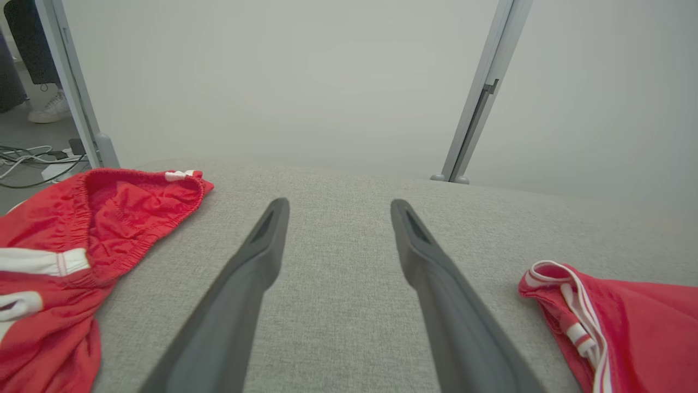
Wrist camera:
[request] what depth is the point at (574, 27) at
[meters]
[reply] 0.542
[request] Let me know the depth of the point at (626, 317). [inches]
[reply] 7.4
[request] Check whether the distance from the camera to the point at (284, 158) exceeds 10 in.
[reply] Yes.
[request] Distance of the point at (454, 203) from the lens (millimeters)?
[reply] 375
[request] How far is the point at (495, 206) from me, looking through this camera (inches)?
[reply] 15.1
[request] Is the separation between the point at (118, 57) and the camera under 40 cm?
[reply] No.
